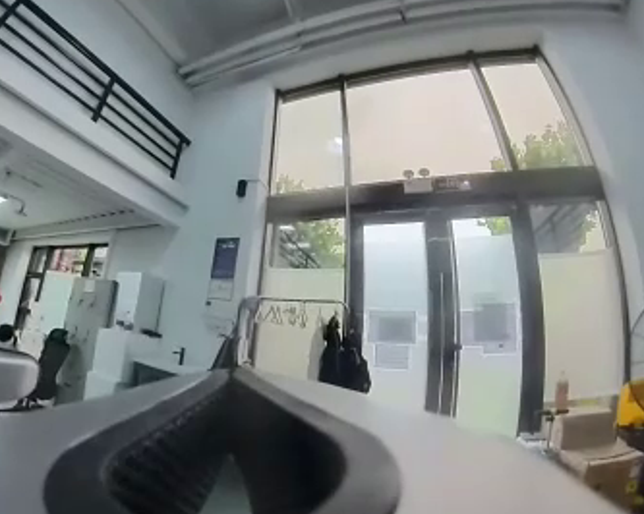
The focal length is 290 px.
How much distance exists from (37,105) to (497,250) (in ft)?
13.65

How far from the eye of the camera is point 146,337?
2.67 meters

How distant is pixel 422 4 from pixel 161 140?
362.2 cm

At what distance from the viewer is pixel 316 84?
3.66 metres

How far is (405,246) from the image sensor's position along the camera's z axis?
9.475 ft

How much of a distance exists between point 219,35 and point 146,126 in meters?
2.30

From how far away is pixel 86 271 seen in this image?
12.103ft

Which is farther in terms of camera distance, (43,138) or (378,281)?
(378,281)

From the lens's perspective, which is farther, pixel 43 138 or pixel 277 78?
pixel 277 78

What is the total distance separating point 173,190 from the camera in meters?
3.01

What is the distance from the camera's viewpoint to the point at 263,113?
3.40m

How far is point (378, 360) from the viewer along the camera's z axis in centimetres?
268.1

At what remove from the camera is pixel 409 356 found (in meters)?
2.63

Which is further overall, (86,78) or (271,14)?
(271,14)

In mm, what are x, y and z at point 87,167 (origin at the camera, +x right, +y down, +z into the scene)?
(-2057, -798, 1966)

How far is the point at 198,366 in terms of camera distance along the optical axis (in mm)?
2689

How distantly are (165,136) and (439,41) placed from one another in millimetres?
3635

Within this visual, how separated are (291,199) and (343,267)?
0.96 m

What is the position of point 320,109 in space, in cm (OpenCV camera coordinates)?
(5.1, -189.6, 355.5)

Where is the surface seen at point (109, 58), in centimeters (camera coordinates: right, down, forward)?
(-225.9, -226.1, 223.0)

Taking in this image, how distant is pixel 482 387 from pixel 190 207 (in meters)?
3.54
